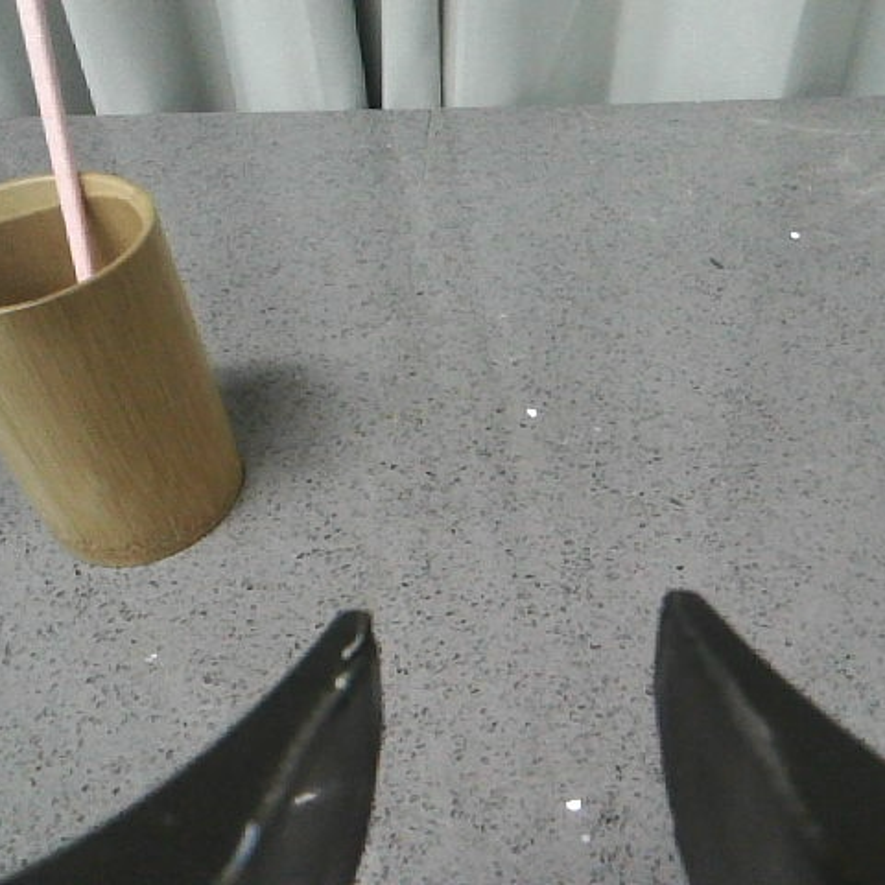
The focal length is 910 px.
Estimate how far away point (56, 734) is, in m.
0.310
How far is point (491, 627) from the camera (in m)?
0.336
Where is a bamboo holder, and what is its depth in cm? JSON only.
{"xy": [83, 378], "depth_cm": 29.0}
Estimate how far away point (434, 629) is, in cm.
33.6
